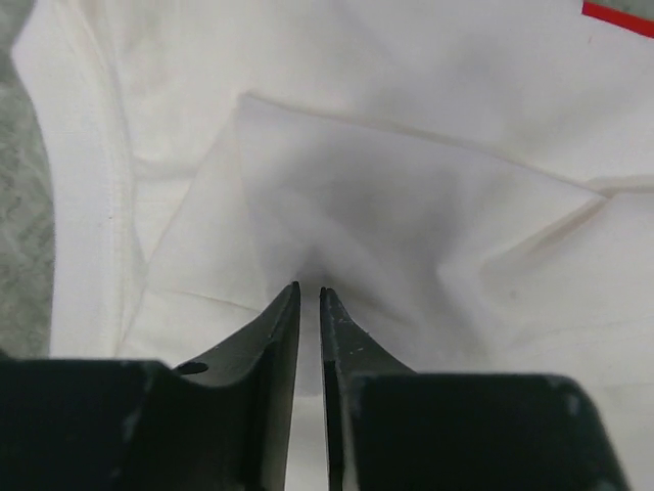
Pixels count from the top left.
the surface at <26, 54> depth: 14.0 cm
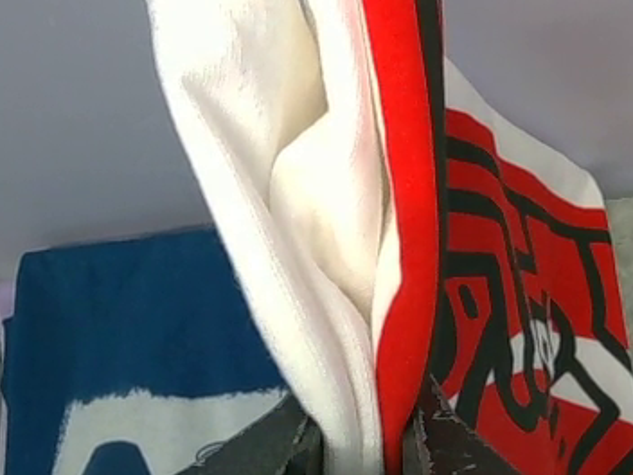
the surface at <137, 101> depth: 25.4 cm
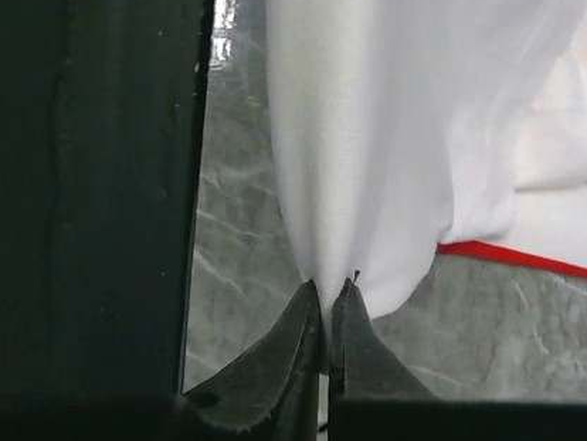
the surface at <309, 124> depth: 13.2 cm
